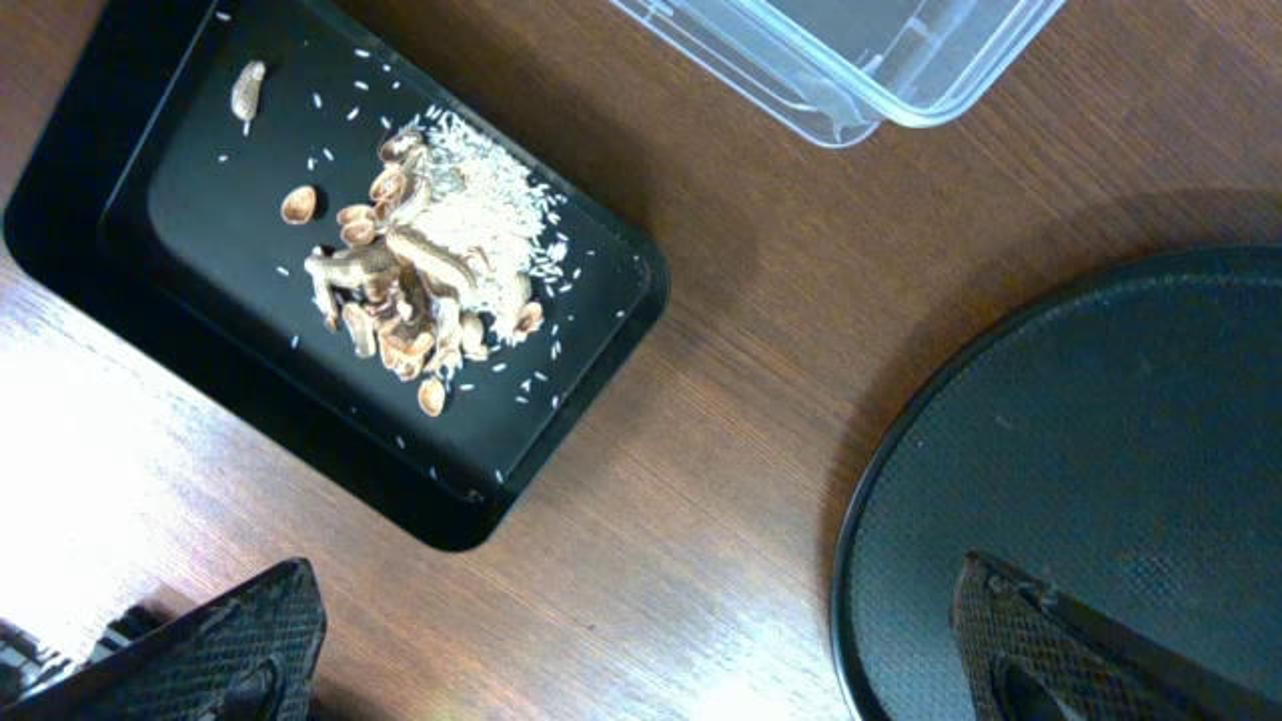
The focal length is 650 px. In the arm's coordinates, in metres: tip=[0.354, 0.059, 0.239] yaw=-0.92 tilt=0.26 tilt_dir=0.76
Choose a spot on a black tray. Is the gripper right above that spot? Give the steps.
Black tray: at (149, 233)
Where the gripper would land: (655, 332)
Gap right in the image ≈ -0.264 m
Gap up in the image ≈ 0.049 m
Image right, in the arm's axes = (cos(yaw), sin(yaw)) = (cos(-0.92), sin(-0.92)) = (0.606, -0.796)
Image up, in the arm's axes = (-sin(yaw), cos(yaw)) = (0.796, 0.606)
Move = gap right · image right + gap up · image up = -0.264 · (0.606, -0.796) + 0.049 · (0.796, 0.606) = (-0.121, 0.240) m
Goal = tip + move = (0.354, 0.059) + (-0.121, 0.240) = (0.233, 0.299) m
Distance to move = √((-0.121)² + 0.240²) = 0.269 m
Lined up (within 0.02 m)? 0.269 ≥ 0.02, so no
